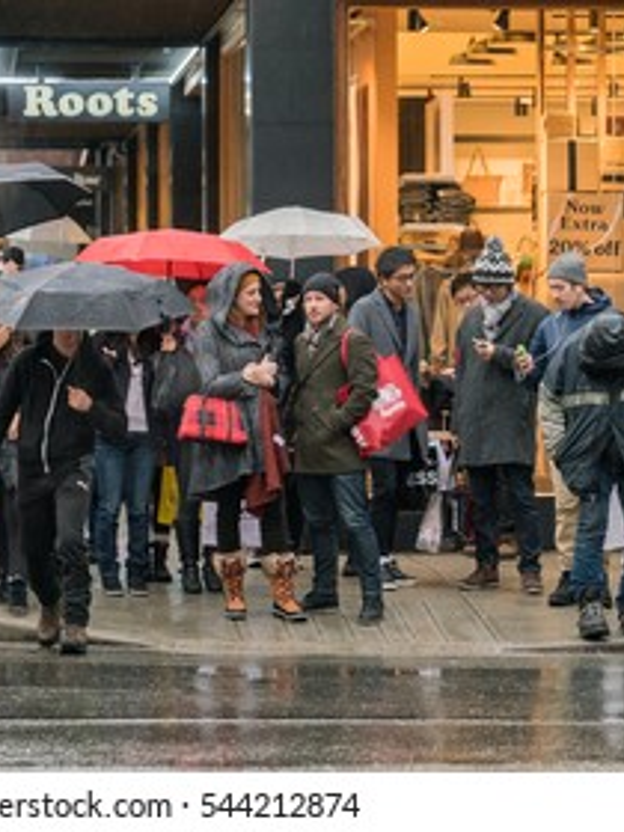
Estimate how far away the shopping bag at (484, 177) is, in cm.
1876.6
